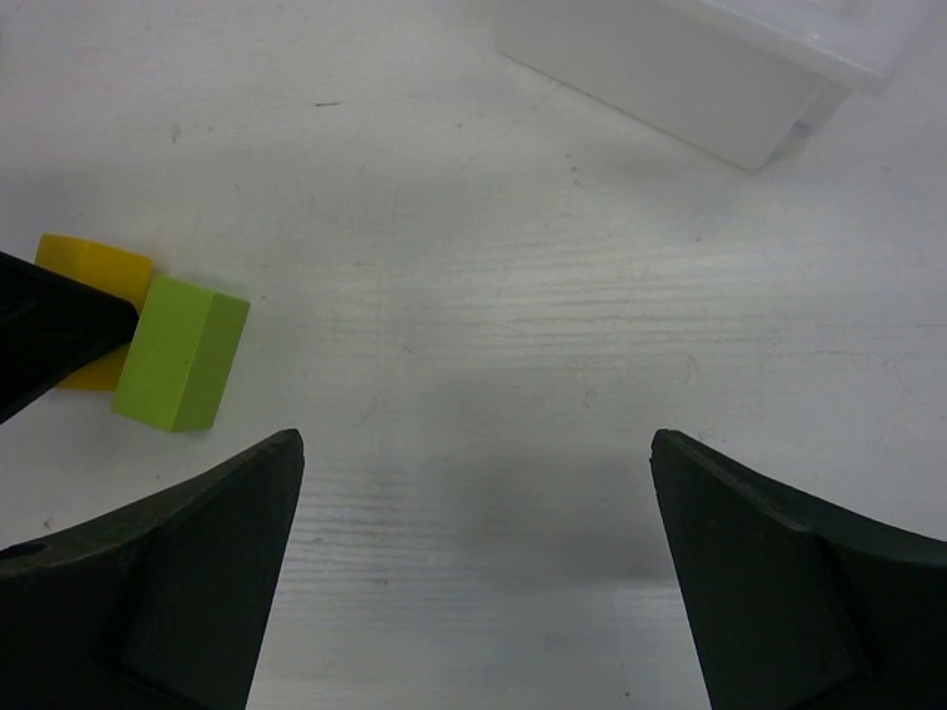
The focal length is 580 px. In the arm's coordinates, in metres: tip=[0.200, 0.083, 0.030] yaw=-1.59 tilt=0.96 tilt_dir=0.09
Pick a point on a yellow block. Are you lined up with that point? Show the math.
Yellow block: pixel (92, 274)
Going straight down, the gripper lands at: (502, 428)
Error right in the picture ≈ -0.134 m
Error up in the picture ≈ 0.050 m
Picture right, in the arm's axes = (cos(yaw), sin(yaw)) = (cos(-1.59), sin(-1.59)) = (-0.019, -1.000)
Picture up, in the arm's axes = (-sin(yaw), cos(yaw)) = (1.000, -0.019)
Move = error right × picture right + error up × picture up = -0.134 × (-0.019, -1.000) + 0.050 × (1.000, -0.019) = (0.053, 0.133) m
Target = tip + move = (0.200, 0.083) + (0.053, 0.133) = (0.253, 0.216) m
Length of the move = √(0.053² + 0.133²) = 0.143 m
Lined up (within 0.02 m)? 0.143 ≥ 0.02, so no
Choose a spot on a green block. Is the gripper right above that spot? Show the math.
Green block: pixel (181, 355)
Going straight down, the gripper lands at: (502, 428)
Error right in the picture ≈ -0.103 m
Error up in the picture ≈ 0.023 m
Picture right, in the arm's axes = (cos(yaw), sin(yaw)) = (cos(-1.59), sin(-1.59)) = (-0.019, -1.000)
Picture up, in the arm's axes = (-sin(yaw), cos(yaw)) = (1.000, -0.019)
Move = error right × picture right + error up × picture up = -0.103 × (-0.019, -1.000) + 0.023 × (1.000, -0.019) = (0.025, 0.103) m
Target = tip + move = (0.200, 0.083) + (0.025, 0.103) = (0.225, 0.186) m
Length of the move = √(0.025² + 0.103²) = 0.106 m
Lined up (within 0.02 m)? 0.106 ≥ 0.02, so no
